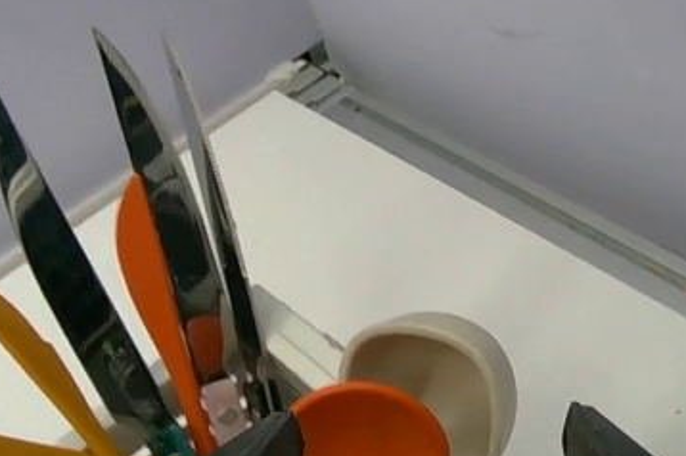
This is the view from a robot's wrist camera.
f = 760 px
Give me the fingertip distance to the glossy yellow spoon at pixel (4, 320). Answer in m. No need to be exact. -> 0.15
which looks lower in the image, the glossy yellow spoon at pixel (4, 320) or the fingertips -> the fingertips
